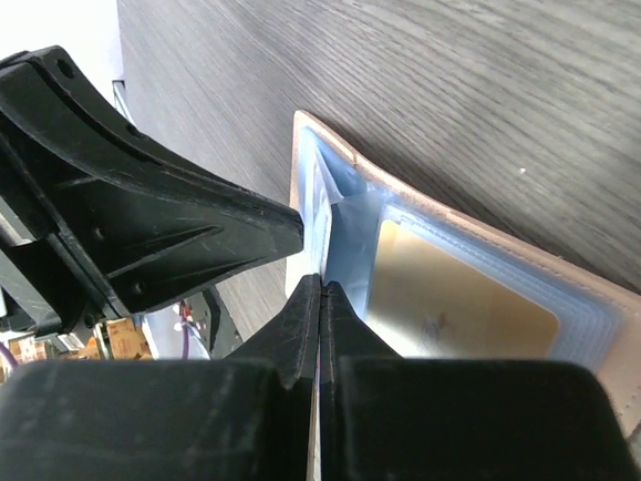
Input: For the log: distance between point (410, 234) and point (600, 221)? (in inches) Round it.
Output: 2
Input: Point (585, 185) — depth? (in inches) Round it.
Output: 4
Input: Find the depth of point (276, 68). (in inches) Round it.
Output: 8
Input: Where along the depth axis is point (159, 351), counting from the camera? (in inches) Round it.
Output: 30
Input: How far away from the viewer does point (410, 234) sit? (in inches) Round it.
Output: 5
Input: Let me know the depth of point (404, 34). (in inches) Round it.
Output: 5
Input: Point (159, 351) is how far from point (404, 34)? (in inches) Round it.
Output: 30
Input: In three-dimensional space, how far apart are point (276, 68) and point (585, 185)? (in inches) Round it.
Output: 6
